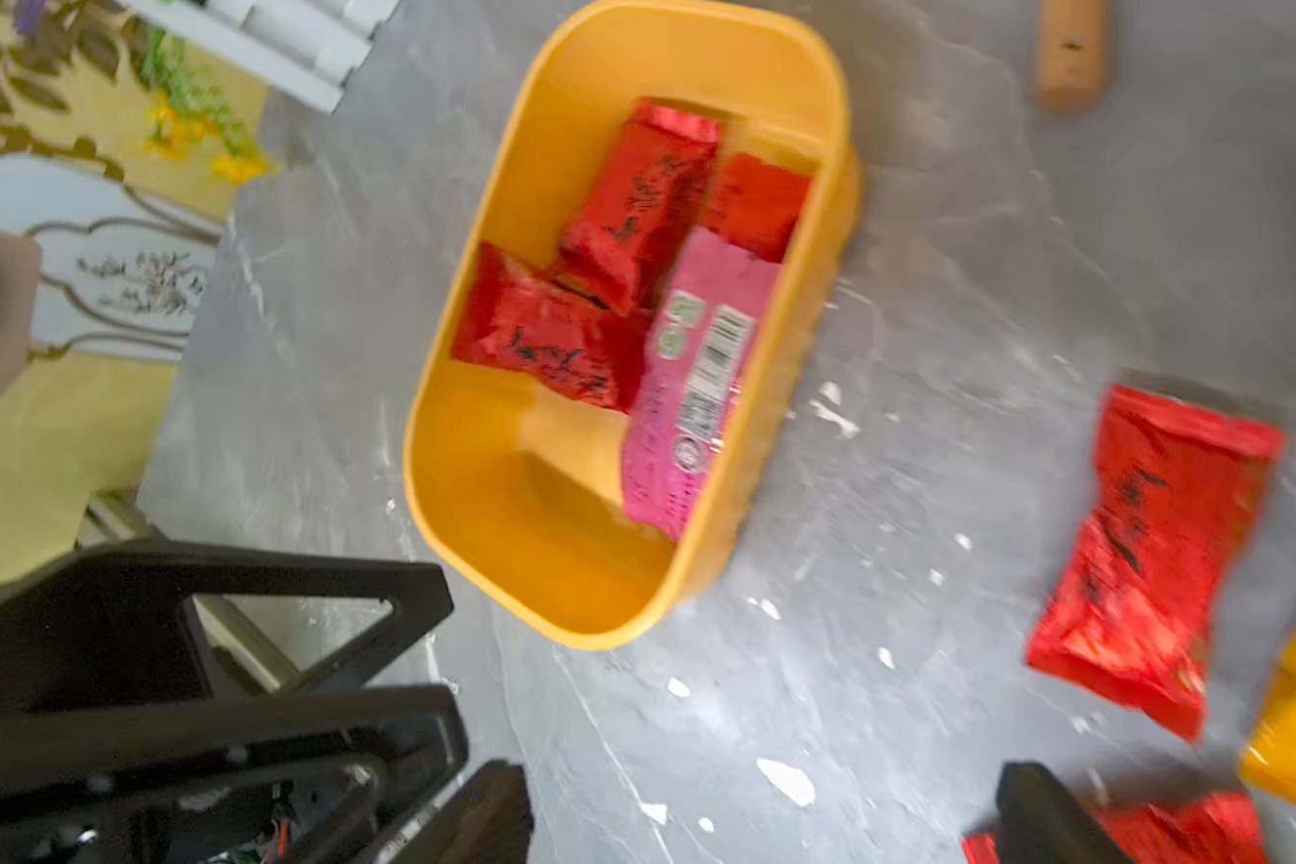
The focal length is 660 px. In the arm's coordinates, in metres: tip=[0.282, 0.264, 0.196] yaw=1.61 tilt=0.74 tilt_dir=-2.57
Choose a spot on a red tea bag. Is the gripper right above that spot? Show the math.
Red tea bag: pixel (622, 240)
Spot straight below the gripper: (944, 629)
Offset right in the picture ≈ -0.134 m
Offset up in the picture ≈ 0.159 m
Picture right, in the arm's axes = (cos(yaw), sin(yaw)) = (cos(1.61), sin(1.61)) = (-0.039, 0.999)
Picture up, in the arm's axes = (-sin(yaw), cos(yaw)) = (-0.999, -0.039)
Move = offset right * picture right + offset up * picture up = -0.134 * (-0.039, 0.999) + 0.159 * (-0.999, -0.039) = (-0.154, -0.140) m
New position = tip + move = (0.282, 0.264) + (-0.154, -0.140) = (0.128, 0.124) m
Distance to move = sqrt((-0.154)^2 + (-0.140)^2) = 0.208 m
Lined up (within 0.02 m)? 0.208 >= 0.02, so no
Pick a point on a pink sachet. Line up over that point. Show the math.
Pink sachet: pixel (720, 289)
Spot straight below the gripper: (944, 629)
Offset right in the picture ≈ -0.075 m
Offset up in the picture ≈ 0.124 m
Picture right, in the arm's axes = (cos(yaw), sin(yaw)) = (cos(1.61), sin(1.61)) = (-0.039, 0.999)
Picture up, in the arm's axes = (-sin(yaw), cos(yaw)) = (-0.999, -0.039)
Move = offset right * picture right + offset up * picture up = -0.075 * (-0.039, 0.999) + 0.124 * (-0.999, -0.039) = (-0.121, -0.080) m
New position = tip + move = (0.282, 0.264) + (-0.121, -0.080) = (0.161, 0.184) m
Distance to move = sqrt((-0.121)^2 + (-0.080)^2) = 0.145 m
Lined up already (within 0.02 m)? 0.145 >= 0.02, so no
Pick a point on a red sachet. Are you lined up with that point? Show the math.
Red sachet: pixel (1182, 460)
Spot straight below the gripper: (944, 629)
Offset right in the picture ≈ 0.080 m
Offset up in the picture ≈ 0.058 m
Picture right, in the arm's axes = (cos(yaw), sin(yaw)) = (cos(1.61), sin(1.61)) = (-0.039, 0.999)
Picture up, in the arm's axes = (-sin(yaw), cos(yaw)) = (-0.999, -0.039)
Move = offset right * picture right + offset up * picture up = 0.080 * (-0.039, 0.999) + 0.058 * (-0.999, -0.039) = (-0.061, 0.078) m
New position = tip + move = (0.282, 0.264) + (-0.061, 0.078) = (0.221, 0.342) m
Distance to move = sqrt((-0.061)^2 + 0.078^2) = 0.099 m
Lined up (within 0.02 m)? 0.099 >= 0.02, so no
